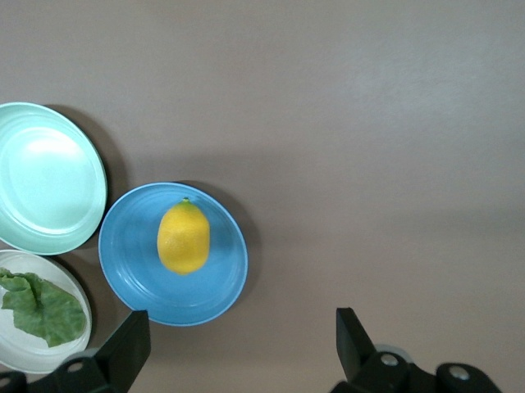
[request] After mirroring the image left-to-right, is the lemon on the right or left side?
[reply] Right.
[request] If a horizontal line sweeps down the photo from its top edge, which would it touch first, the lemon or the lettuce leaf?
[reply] The lemon.
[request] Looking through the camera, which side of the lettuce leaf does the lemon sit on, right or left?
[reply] Right.
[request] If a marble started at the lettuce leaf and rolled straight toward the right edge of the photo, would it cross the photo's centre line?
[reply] Yes.
